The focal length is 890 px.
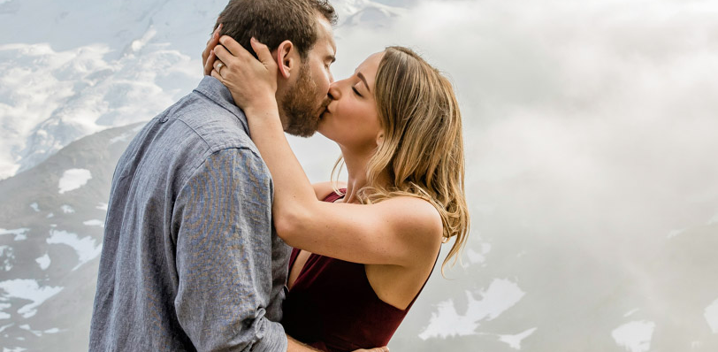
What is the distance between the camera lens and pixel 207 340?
370cm

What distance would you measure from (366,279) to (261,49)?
52.4 inches

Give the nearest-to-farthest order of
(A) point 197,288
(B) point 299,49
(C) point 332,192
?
(A) point 197,288 < (B) point 299,49 < (C) point 332,192

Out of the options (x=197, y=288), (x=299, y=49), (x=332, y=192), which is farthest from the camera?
(x=332, y=192)

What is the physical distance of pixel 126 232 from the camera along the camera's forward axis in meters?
4.25

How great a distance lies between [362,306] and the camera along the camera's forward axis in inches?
185

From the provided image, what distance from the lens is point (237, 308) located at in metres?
3.68

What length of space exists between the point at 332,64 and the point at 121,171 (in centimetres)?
134

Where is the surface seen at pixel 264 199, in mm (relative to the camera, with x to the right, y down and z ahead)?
(-417, 102, 3887)

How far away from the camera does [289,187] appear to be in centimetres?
410

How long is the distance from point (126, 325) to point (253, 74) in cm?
132

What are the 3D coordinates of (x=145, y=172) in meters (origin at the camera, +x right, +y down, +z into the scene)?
(-0.97, -0.02, 3.99)

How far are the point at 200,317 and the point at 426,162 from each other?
1.77 metres

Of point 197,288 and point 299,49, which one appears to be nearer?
point 197,288

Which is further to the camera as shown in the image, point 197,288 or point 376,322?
point 376,322

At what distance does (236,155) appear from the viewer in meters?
3.79

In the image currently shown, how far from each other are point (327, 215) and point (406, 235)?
23.9 inches

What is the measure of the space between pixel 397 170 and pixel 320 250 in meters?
0.96

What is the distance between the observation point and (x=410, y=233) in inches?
179

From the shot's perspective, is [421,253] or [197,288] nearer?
[197,288]

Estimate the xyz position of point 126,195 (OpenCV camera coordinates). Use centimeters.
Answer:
(-114, 10, 430)

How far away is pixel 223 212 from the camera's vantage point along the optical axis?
3.75m

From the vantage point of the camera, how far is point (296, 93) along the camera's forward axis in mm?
4541
